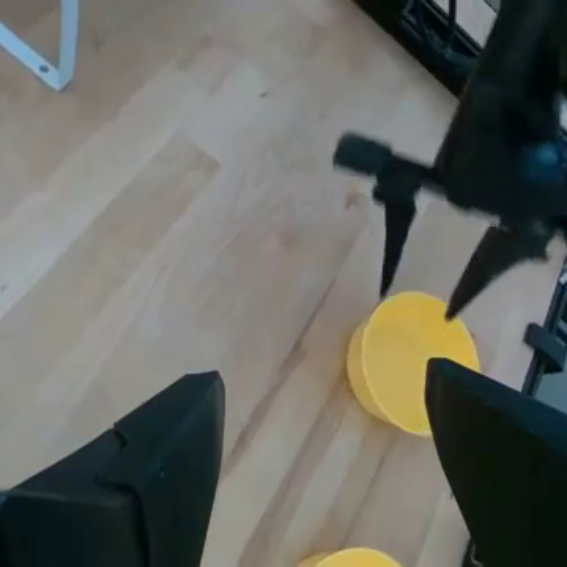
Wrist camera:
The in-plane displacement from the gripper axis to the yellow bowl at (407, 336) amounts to 111 mm to the right and 145 mm down.
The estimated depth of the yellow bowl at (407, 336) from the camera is 466 mm.
